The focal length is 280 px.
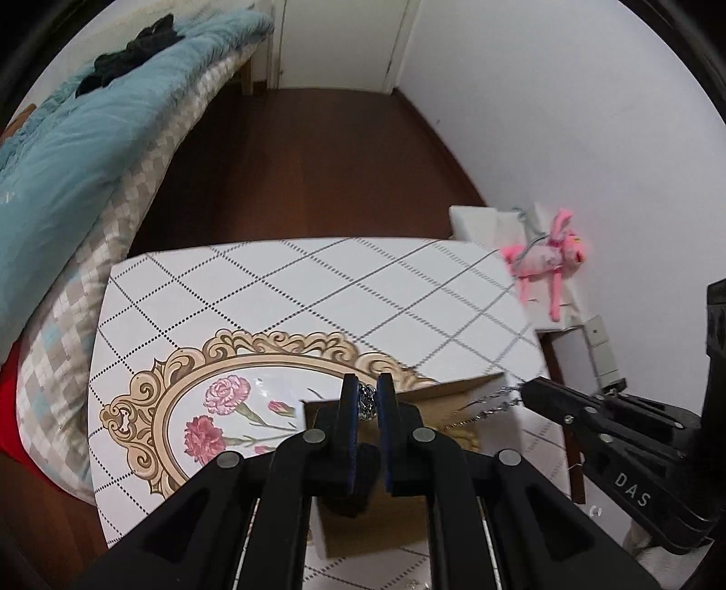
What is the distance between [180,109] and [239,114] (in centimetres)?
102.1

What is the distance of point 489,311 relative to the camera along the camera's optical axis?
334mm

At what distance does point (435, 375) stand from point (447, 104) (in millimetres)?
1480

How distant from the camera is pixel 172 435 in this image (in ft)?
0.653

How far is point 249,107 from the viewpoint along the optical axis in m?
1.279

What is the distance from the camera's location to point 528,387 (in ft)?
0.470

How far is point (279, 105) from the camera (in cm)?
132.6

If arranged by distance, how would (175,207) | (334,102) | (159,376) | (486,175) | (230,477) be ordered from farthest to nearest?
1. (334,102)
2. (486,175)
3. (175,207)
4. (159,376)
5. (230,477)

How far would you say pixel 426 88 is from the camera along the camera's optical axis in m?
1.281

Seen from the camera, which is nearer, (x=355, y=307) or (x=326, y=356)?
(x=326, y=356)

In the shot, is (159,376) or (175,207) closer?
(159,376)

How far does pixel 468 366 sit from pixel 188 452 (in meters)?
0.305

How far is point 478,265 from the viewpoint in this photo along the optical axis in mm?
367

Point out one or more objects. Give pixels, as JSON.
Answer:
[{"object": "open cardboard box", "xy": [472, 385]}, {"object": "blue blanket", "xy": [90, 135]}, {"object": "silver chain", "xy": [367, 399]}, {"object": "twisted strand", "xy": [495, 409]}]

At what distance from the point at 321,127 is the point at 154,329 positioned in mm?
1407

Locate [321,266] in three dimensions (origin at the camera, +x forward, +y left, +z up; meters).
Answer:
(0.315, 0.049, 0.048)

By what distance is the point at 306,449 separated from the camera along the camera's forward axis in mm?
72

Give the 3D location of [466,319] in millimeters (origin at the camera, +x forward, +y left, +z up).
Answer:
(321, -123, -14)
